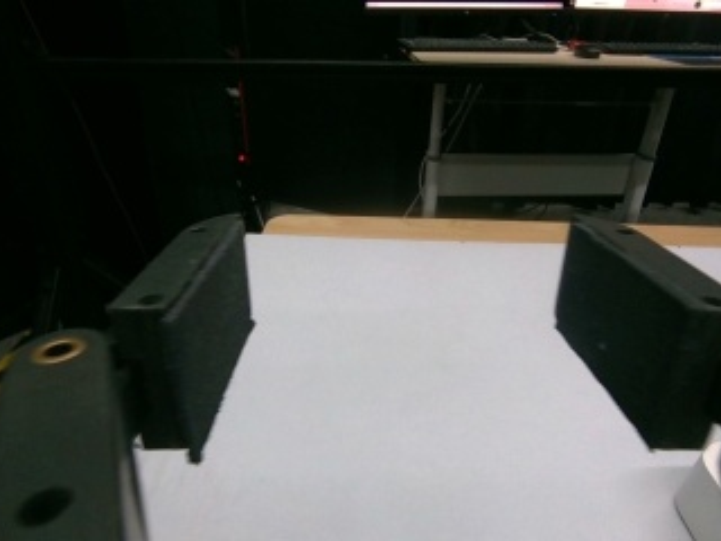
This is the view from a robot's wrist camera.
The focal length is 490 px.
Q: Which is nearer to the camera, would you say: point (269, 436) or point (704, 433)? Answer in JSON.
A: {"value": "point (704, 433)"}
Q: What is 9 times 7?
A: 63
Q: what depth is point (485, 512) at
Measure in metres. Round it. Answer in JSON.
A: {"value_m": 0.21}
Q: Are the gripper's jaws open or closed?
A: Open
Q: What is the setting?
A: It is a dim indoor workspace with a desk and screens in the background.
Q: Tell me the distance from the camera to point (170, 127). Measure in metres. Round it. Answer in JSON.
A: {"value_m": 1.26}
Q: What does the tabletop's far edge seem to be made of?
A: Light wood
Q: What depth would a depth sensor at the camera report for the strip at (706, 497) (metres)? Round it. Answer in JSON.
A: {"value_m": 0.19}
